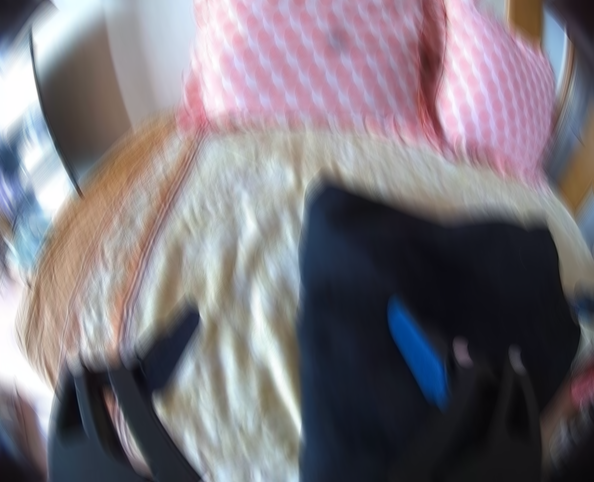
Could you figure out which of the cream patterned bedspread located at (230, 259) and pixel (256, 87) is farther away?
Pixel (256, 87)
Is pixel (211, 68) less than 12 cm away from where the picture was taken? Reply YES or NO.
NO
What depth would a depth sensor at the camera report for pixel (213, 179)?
26.7 cm
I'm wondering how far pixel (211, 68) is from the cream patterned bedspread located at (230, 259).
35.9 cm
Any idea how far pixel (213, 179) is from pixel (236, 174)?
3.0 cm
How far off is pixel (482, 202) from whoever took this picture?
26.0 cm
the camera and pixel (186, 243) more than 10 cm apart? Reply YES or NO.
YES
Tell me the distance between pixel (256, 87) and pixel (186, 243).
29.1 cm
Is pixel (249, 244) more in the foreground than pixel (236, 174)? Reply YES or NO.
YES
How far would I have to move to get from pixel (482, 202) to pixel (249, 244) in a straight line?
33.8 cm
